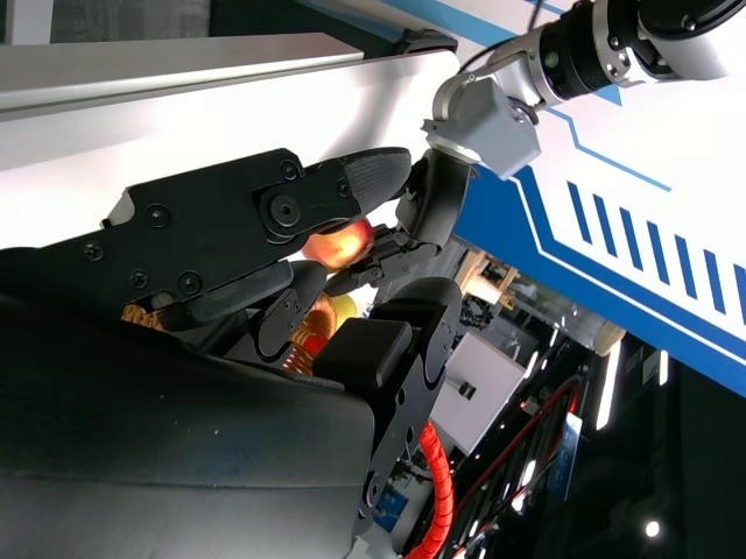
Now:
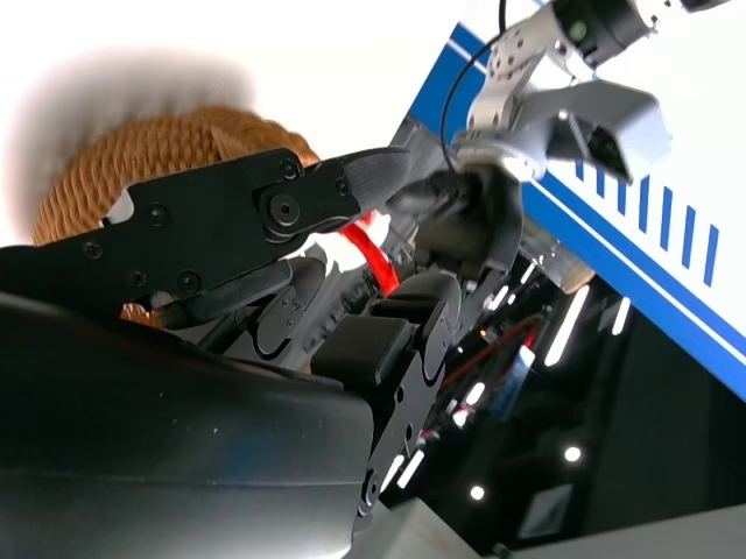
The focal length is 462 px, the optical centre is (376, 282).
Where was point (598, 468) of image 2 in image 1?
[685, 541]
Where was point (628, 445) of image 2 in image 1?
[712, 509]
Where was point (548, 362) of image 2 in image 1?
[598, 426]
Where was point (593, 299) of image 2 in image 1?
[628, 353]
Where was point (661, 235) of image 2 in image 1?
[686, 284]
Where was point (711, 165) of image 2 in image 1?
[717, 208]
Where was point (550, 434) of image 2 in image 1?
[622, 509]
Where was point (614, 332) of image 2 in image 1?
[660, 384]
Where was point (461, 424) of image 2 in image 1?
[519, 509]
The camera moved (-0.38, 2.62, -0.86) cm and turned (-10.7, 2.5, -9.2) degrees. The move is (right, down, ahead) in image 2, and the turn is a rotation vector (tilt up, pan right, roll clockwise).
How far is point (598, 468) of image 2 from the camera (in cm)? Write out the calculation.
Same point in image 1: (685, 541)
Lens distortion: small
Corrected for the turn = (685, 541) rotated by (10.7, -2.5, 9.2) degrees = (598, 471)
Shift in y = 471 - 468 = 3 px, too small to triangulate
Estimated depth ≈ 308.2 cm
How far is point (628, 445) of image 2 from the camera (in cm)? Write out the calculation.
Same point in image 1: (712, 509)
Lens distortion: small
Corrected for the turn = (712, 509) rotated by (10.7, -2.5, 9.2) degrees = (629, 448)
Shift in y = 448 - 445 = 3 px, too small to triangulate
Estimated depth ≈ 304.8 cm
